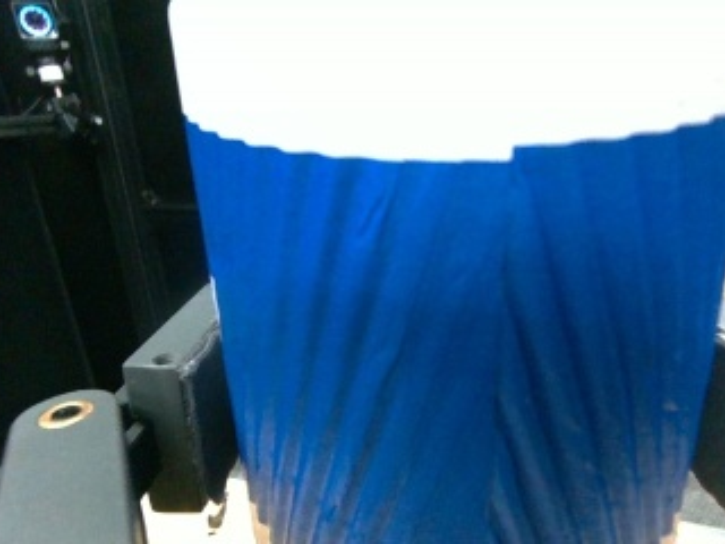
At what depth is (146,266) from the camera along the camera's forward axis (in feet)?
4.405

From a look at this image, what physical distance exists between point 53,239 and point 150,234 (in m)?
0.216

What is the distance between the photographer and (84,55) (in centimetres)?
116.7

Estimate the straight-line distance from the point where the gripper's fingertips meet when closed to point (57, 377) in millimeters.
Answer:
1385

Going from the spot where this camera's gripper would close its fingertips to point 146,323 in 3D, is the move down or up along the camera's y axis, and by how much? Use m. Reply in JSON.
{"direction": "down", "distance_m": 0.130}

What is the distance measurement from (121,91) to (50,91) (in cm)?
14.2

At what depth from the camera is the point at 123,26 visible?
3.890 feet

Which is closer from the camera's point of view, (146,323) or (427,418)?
(427,418)

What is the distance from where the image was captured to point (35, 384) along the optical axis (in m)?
1.197

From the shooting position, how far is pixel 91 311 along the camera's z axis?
1309 mm

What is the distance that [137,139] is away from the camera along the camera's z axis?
4.222 feet

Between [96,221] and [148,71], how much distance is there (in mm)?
390

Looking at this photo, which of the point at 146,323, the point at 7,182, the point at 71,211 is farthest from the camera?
the point at 146,323

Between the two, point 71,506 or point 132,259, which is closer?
point 71,506

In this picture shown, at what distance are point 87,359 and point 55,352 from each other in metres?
0.089

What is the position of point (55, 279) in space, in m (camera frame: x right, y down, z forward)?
(-0.722, 0.019, 1.224)

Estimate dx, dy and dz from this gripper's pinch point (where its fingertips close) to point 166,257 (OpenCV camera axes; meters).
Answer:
(-0.550, -0.048, 1.281)

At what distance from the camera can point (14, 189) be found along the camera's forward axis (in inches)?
44.54

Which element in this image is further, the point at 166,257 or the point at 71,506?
the point at 166,257

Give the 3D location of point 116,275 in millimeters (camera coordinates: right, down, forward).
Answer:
(-645, 9, 1356)

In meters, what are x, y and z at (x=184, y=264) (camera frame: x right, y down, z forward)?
(-0.479, -0.021, 1.381)

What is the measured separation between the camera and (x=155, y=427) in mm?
71

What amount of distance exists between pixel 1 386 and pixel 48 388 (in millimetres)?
106

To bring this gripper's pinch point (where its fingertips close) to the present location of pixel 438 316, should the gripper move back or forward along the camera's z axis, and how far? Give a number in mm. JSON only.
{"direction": "back", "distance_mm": 64}

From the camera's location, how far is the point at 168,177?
1320 mm

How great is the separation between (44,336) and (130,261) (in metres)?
0.258

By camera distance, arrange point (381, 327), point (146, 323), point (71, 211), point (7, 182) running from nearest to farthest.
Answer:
point (381, 327) < point (7, 182) < point (71, 211) < point (146, 323)
